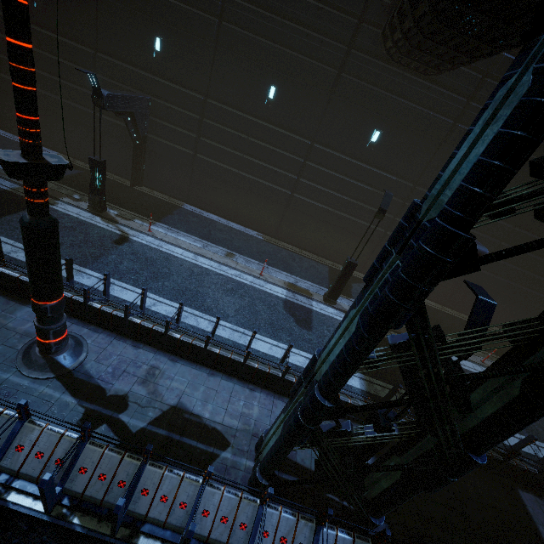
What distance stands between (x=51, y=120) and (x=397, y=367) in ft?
74.7

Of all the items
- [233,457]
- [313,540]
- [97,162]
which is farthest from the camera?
[97,162]

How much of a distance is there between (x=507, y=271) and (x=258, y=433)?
17.3 meters

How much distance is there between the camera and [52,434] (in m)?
5.11

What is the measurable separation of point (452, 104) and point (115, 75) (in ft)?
55.1

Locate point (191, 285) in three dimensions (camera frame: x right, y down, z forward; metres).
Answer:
(-3.25, 0.53, 11.02)

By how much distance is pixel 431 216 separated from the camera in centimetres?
300

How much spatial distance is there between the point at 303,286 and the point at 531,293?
14385 millimetres

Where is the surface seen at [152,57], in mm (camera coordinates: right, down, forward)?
(-6023, -10825, 13719)

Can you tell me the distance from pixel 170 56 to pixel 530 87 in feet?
53.4

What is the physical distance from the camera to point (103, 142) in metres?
16.2

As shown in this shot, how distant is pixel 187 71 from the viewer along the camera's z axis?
543 inches

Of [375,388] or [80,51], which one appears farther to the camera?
[80,51]

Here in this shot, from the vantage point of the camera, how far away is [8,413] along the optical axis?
513 centimetres

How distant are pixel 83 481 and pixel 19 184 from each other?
45.3ft

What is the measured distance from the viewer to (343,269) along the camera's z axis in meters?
12.4

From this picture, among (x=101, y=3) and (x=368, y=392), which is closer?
(x=368, y=392)

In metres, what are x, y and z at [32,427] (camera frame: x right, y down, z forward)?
(-4.48, 2.92, 5.09)

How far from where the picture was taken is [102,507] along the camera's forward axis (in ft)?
16.2

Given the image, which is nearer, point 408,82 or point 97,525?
point 97,525

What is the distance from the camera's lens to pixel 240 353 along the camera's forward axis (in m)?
8.61

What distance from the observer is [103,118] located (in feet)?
50.3

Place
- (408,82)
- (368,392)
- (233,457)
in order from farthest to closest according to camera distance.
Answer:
(408,82) > (368,392) > (233,457)
